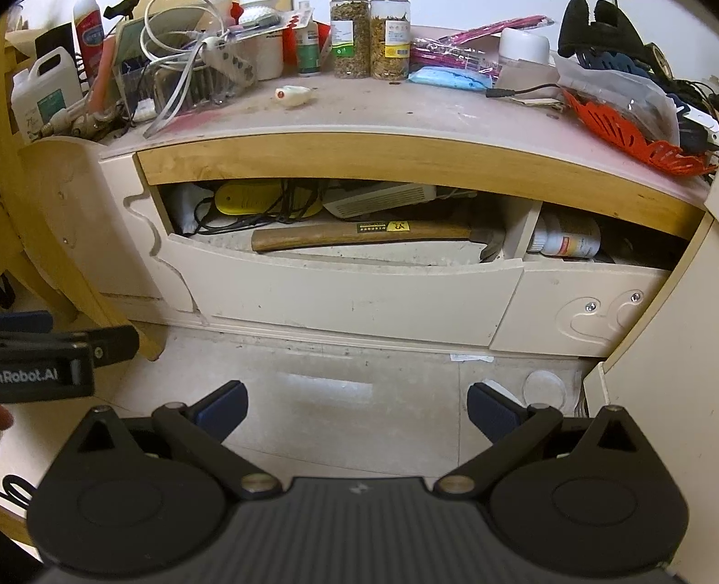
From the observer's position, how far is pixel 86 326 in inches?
23.12

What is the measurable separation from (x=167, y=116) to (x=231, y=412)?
0.39 m

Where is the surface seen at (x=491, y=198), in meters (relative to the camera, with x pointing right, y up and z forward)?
(0.183, 0.131, 0.435)

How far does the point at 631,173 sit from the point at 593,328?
0.754ft

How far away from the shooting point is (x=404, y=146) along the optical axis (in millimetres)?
281

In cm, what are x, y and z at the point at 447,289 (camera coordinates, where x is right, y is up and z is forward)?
(10.3, 0.4, 39.1)

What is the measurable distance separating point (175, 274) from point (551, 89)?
60.7 cm

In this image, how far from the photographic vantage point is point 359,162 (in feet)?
0.98

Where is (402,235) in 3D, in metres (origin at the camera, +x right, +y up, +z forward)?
(0.053, 0.069, 0.413)

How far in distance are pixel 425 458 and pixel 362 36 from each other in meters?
0.60

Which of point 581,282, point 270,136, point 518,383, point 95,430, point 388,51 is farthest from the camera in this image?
point 518,383

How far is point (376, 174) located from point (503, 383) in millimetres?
374

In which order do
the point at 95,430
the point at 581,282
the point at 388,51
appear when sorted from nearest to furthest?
1. the point at 95,430
2. the point at 581,282
3. the point at 388,51

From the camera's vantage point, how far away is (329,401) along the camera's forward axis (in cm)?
48.2

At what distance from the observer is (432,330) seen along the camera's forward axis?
448mm

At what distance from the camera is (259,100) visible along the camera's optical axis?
36.7 centimetres

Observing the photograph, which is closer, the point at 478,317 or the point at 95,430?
the point at 95,430

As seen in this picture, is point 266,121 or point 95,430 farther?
point 266,121

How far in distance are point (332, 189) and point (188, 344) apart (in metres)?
0.38

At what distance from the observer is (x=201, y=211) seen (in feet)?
1.47

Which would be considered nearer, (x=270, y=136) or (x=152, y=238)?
(x=270, y=136)

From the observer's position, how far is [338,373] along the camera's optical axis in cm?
51.5

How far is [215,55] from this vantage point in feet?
1.02
